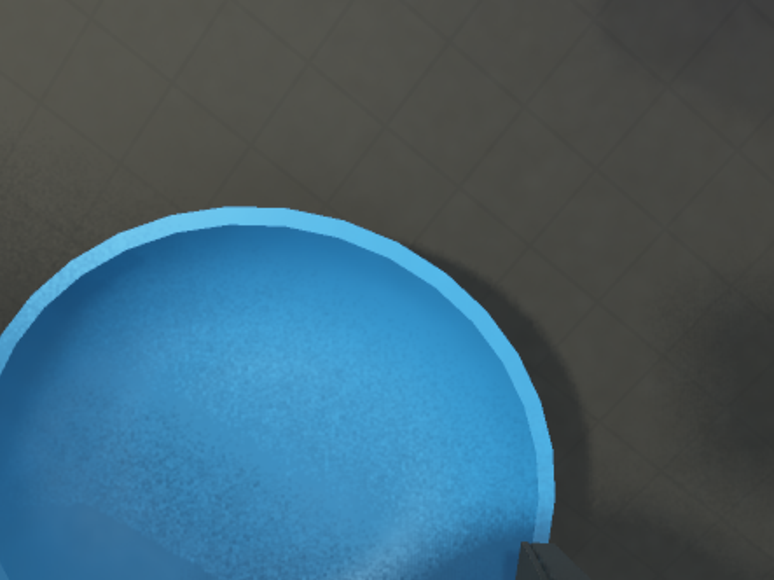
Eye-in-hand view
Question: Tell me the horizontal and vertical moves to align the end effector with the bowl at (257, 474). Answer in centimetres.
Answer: right: 0.1 cm, up: 0.3 cm

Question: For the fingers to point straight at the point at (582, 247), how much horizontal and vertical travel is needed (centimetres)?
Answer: right: 6.9 cm, up: 5.4 cm

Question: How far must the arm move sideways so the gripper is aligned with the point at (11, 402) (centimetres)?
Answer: left: 4.5 cm

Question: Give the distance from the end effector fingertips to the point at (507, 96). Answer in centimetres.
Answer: ~10.4 cm

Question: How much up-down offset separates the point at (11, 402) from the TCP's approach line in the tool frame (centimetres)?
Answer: up: 2.7 cm

